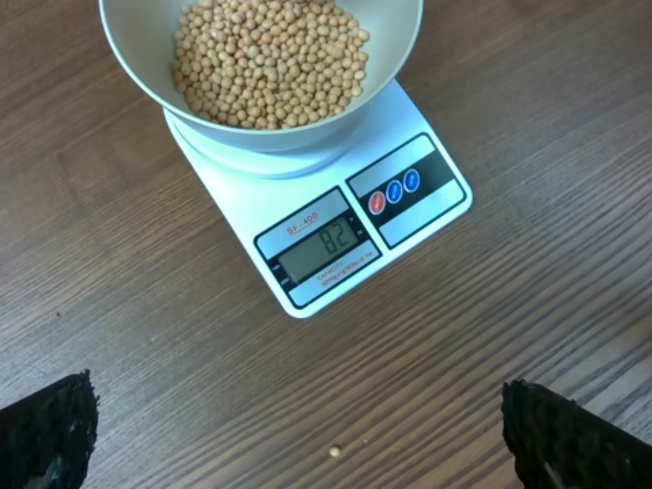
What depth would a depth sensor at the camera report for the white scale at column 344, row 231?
It's 292 mm away.
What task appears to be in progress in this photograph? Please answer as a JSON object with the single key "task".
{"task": "weighing beans in a bowl"}
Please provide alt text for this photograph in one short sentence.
A white bowl of small beige beans rests on a digital kitchen scale on a wooden surface.
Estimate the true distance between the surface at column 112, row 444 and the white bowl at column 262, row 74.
251 mm or so.
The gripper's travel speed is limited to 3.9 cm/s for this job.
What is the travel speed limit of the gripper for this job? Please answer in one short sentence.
The gripper's travel speed is limited to 3.9 cm/s.
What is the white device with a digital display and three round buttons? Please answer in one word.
Scale
